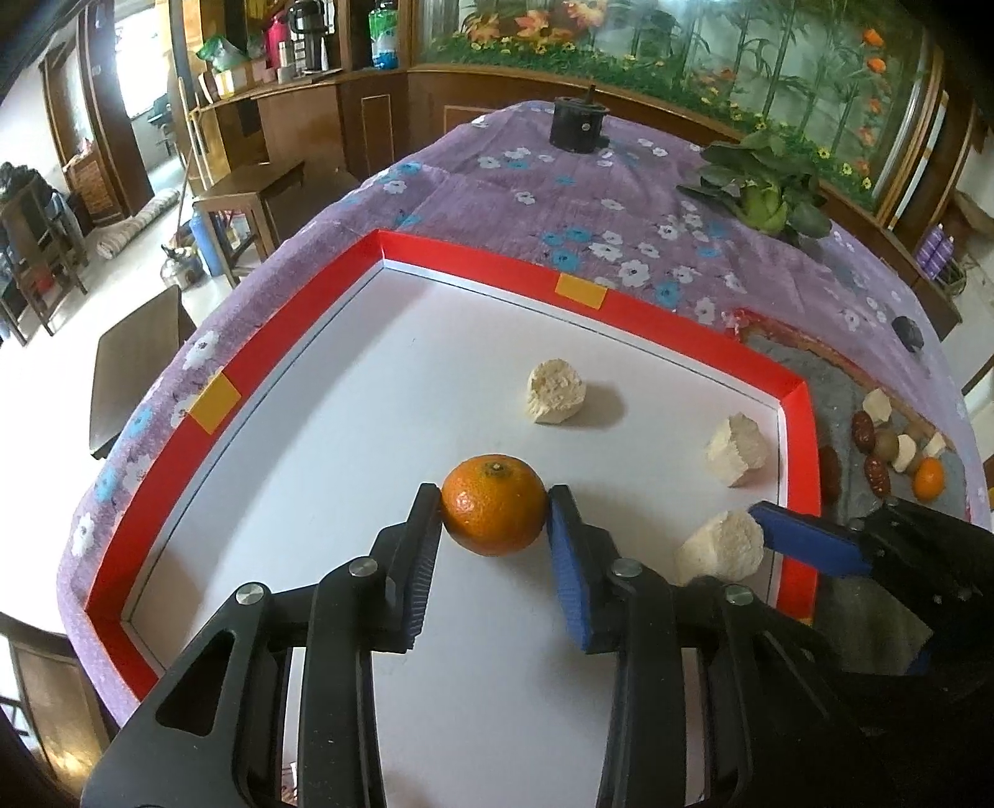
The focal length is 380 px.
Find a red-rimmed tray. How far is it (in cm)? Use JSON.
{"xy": [473, 258], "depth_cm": 19.4}
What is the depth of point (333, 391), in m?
0.166
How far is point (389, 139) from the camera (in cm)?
111.0
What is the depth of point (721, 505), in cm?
14.2
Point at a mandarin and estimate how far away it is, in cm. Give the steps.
Pixel: (494, 513)
Endpoints: (440, 505), (548, 505)
Size in the image = 548 - 440 = 108 px
Real size: about 3.2 cm
Depth = focal length * real size / size in the image = 380 * 3.2 / 108 = 11.3 cm
